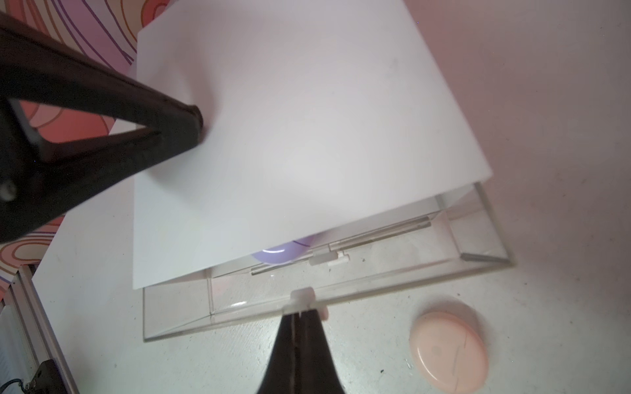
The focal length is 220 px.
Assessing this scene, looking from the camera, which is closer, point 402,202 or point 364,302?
point 402,202

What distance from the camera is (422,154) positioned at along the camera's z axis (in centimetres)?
7.7

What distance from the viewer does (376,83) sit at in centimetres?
8.9

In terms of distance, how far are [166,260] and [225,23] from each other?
0.422ft

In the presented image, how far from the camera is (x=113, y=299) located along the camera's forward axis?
0.32m

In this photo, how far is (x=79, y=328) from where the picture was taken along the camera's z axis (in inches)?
13.10

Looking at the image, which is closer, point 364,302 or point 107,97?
point 107,97

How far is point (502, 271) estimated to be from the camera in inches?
6.81

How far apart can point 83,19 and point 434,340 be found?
0.64 m

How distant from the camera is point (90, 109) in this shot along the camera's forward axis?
8.3 cm

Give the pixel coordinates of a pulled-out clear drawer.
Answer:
(376, 283)

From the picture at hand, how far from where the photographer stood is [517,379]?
15.8cm

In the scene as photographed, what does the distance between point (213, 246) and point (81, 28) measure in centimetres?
52.0

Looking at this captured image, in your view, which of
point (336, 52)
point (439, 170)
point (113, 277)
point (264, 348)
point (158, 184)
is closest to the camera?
point (439, 170)

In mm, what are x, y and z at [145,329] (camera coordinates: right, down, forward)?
(-209, 162, 288)

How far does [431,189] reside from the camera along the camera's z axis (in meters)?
0.07

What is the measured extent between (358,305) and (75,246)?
0.48 metres

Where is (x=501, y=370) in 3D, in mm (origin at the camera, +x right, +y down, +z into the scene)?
(144, 119, 162)
